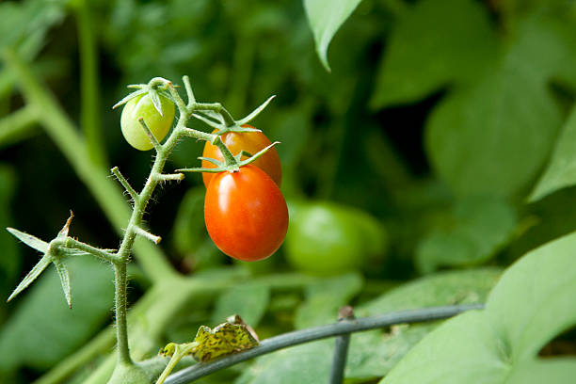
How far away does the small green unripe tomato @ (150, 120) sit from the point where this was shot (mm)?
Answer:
266 mm
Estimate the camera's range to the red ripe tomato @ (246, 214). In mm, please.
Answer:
263 mm
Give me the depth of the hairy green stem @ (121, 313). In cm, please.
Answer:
25.7 cm
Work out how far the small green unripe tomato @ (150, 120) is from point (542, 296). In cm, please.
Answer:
12.2 cm
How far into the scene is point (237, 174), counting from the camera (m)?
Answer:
0.263 m
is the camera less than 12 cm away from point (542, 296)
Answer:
No
